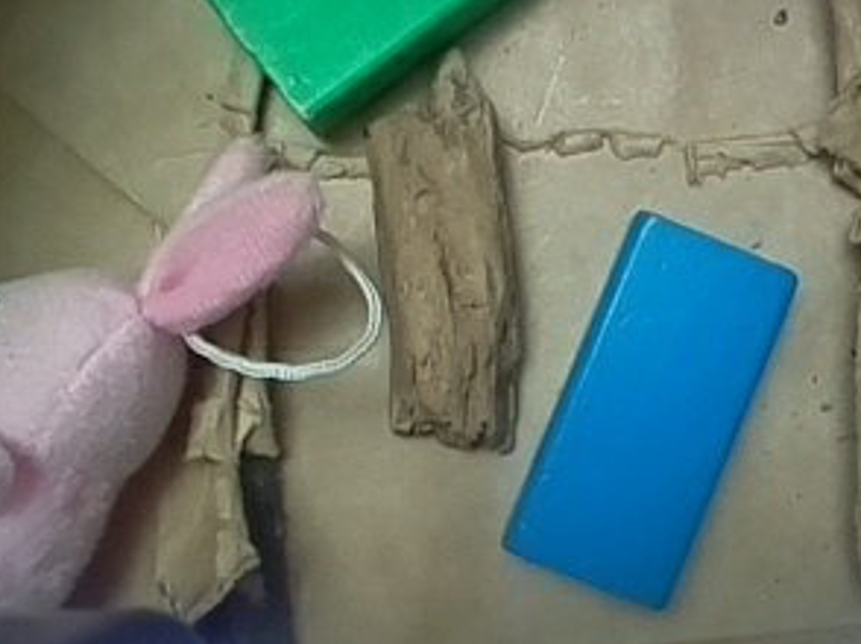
The true width of the blue block at column 692, row 308 is 2.9 centimetres.
The camera is separated from the blue block at column 692, row 308 by 15.9 centimetres.
Lengthwise, the blue block at column 692, row 308 comes in at around 6.0 centimetres.
